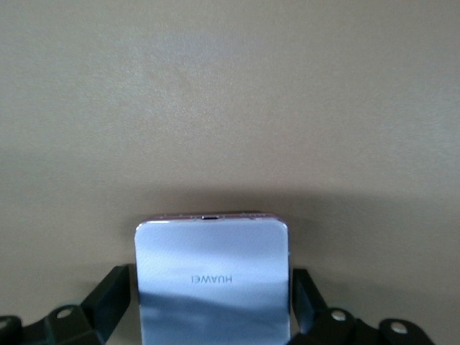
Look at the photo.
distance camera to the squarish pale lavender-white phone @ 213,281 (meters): 0.13
